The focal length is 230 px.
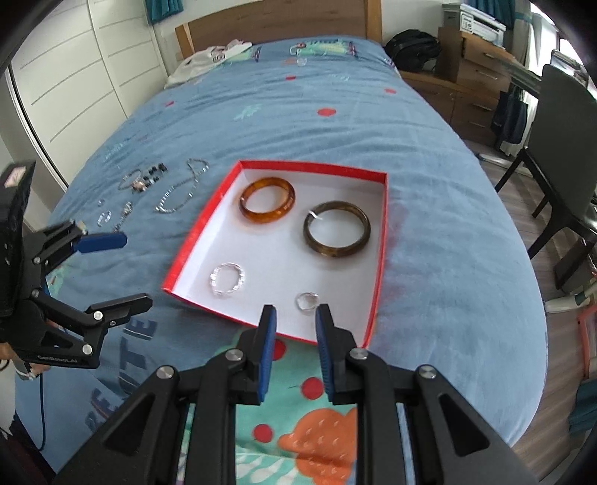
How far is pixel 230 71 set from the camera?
2.941ft

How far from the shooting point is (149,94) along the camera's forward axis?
1251mm

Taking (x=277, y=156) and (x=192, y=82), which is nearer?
(x=277, y=156)

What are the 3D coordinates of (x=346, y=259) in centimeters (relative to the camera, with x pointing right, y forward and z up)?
(5.3, 23.5, -0.9)

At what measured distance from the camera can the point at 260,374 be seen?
71mm

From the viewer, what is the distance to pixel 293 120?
1.404ft

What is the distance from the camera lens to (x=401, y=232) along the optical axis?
23.8 centimetres

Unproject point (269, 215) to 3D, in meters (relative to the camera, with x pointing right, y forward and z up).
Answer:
(-0.031, 0.273, 0.043)

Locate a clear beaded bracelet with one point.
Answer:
[227,279]

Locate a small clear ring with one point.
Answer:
(306, 300)

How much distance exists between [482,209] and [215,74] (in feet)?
4.41

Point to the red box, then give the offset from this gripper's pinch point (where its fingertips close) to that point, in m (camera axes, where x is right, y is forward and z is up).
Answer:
[379, 261], offset (0.079, 0.080, 0.027)

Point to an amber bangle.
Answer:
(267, 200)

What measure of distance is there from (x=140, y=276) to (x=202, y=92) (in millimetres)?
844

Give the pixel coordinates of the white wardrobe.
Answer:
[86,75]

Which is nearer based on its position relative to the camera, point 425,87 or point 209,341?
point 209,341

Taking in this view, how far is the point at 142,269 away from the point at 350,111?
0.50 m

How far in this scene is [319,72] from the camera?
2.205 feet

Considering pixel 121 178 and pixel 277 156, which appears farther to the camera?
pixel 121 178

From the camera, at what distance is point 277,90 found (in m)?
0.57

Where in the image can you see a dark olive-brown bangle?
(336, 234)

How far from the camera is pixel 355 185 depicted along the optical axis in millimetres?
273

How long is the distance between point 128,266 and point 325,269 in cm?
27.7
